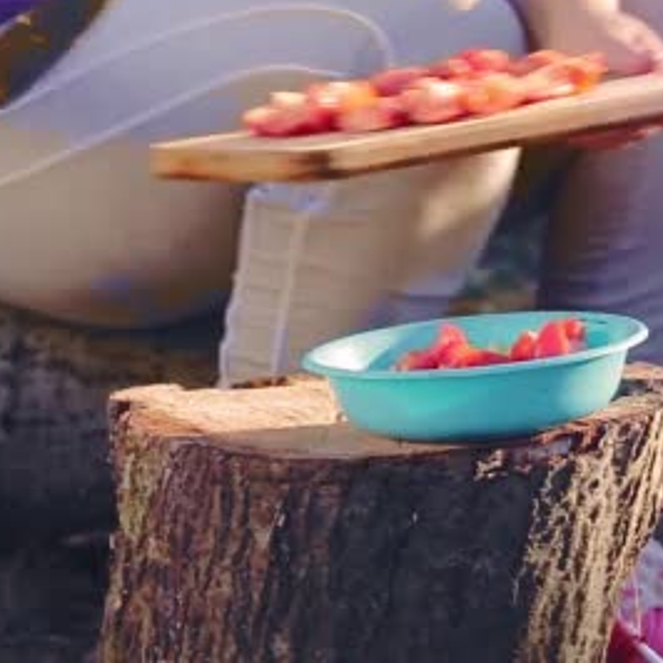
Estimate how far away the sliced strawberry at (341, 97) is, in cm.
230.3
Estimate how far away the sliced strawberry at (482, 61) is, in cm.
241.2
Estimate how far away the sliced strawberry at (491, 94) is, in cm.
227.7
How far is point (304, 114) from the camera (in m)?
2.27
